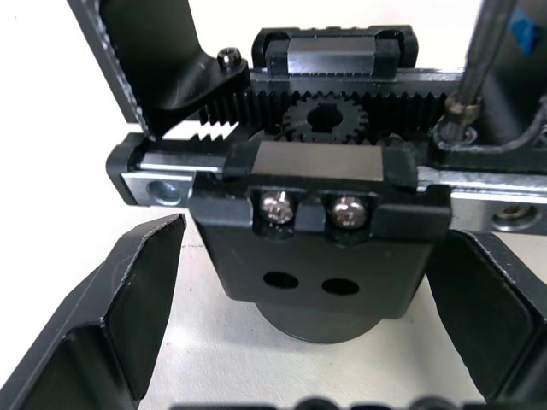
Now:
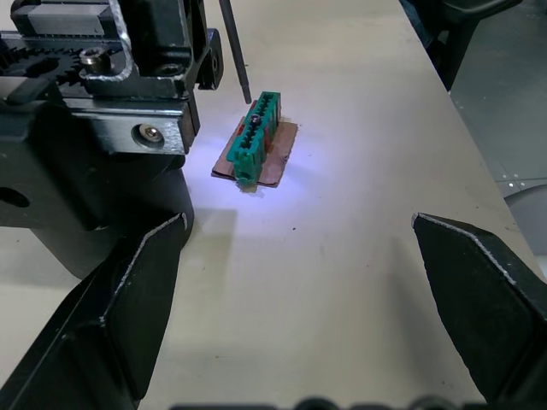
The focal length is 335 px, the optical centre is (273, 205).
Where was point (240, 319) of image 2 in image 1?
[447, 375]
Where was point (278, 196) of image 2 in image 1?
hidden
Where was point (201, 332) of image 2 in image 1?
[406, 392]
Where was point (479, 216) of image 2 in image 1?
out of view
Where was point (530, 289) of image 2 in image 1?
on the gripper
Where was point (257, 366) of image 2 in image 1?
out of view
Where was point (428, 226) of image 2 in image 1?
on the gripper
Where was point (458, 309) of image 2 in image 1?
on the gripper
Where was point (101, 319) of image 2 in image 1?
on the gripper
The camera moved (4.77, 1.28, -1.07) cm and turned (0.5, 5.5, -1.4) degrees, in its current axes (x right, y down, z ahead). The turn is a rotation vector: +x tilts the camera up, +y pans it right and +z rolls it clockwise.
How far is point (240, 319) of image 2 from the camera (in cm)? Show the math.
Match in image 1: (447, 375)
Lens distortion: small
Corrected for the turn = (447, 375) rotated by (-0.5, -5.5, 1.4) degrees = (405, 375)
Disparity in x = 405 - 240 = 165 px
Pixels from centre = 405 - 273 = 132 px
Depth = (focal length * move right - pixels from centre * move ahead) / disparity = (335 * 4.77 - 132 * (-1.07)) / 165 = (1597.95 - (-141.24)) / 165 = 1739.19 / 165 = 10.5 cm
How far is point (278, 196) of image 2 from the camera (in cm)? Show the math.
Match in image 1: hidden, so can't triangulate
Estimated depth: about 13.8 cm
